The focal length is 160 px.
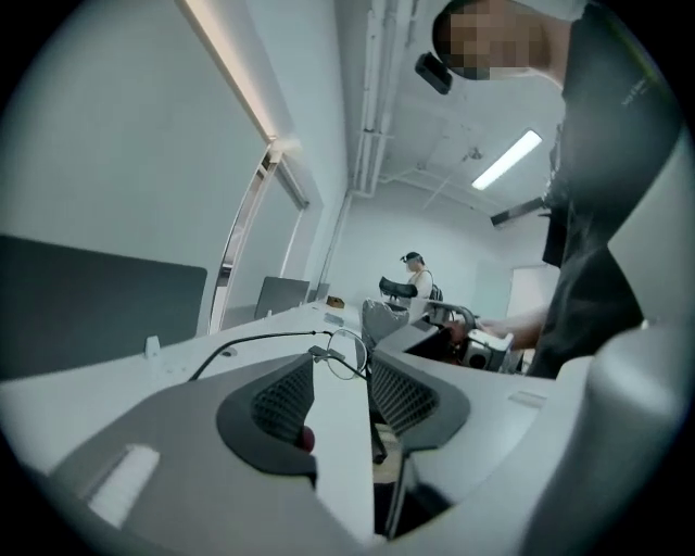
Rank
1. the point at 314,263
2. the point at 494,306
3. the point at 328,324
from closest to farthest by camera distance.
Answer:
the point at 328,324 < the point at 314,263 < the point at 494,306

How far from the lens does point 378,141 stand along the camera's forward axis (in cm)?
138.7

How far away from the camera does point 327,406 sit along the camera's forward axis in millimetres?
352

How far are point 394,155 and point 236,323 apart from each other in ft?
7.63

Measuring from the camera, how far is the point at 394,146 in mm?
1544

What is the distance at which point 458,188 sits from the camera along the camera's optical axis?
1876mm

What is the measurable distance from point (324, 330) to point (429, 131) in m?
2.05

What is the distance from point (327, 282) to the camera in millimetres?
2386

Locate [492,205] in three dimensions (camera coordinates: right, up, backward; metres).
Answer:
(2.211, 1.079, -1.893)

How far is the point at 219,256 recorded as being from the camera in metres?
0.62

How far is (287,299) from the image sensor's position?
106.4 cm

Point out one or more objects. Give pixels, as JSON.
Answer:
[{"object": "lens", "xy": [349, 353]}]

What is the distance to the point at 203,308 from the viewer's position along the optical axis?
57.8 centimetres

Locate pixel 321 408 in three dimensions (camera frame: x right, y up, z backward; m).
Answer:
(-0.062, -0.328, -0.338)

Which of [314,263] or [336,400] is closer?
[336,400]

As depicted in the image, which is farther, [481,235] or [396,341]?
[481,235]

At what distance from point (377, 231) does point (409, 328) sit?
7.604 feet

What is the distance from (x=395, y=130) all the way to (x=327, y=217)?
1.19 metres
